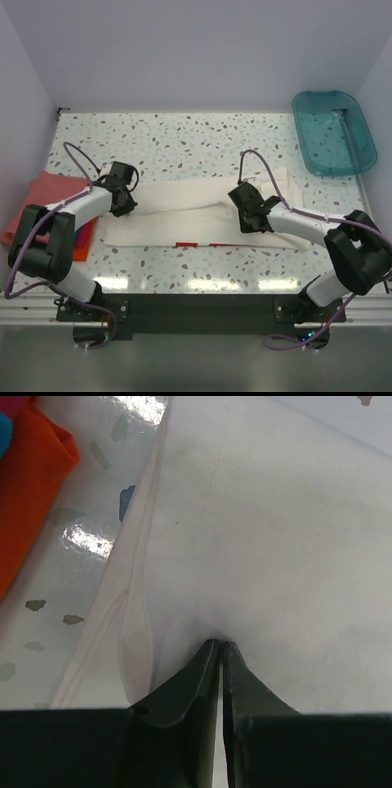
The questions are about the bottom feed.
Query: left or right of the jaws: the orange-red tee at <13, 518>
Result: Left!
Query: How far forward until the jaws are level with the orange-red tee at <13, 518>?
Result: Around 0.011 m forward.
